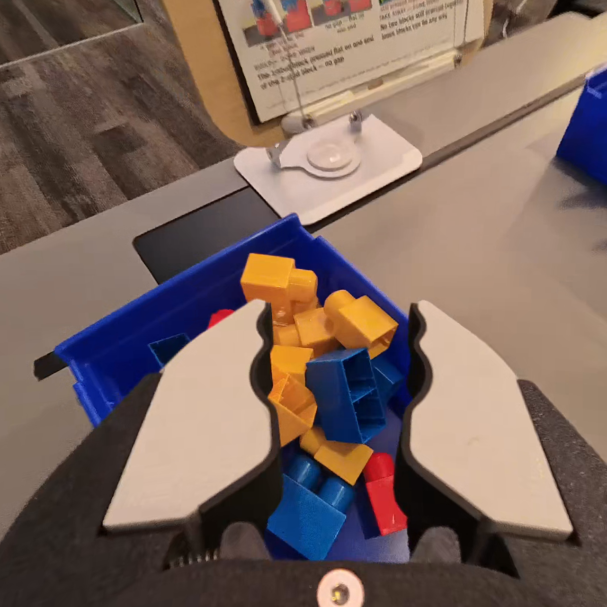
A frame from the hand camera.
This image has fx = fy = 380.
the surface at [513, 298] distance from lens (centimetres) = 40.2
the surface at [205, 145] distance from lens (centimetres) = 176.6
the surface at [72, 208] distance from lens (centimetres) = 160.2
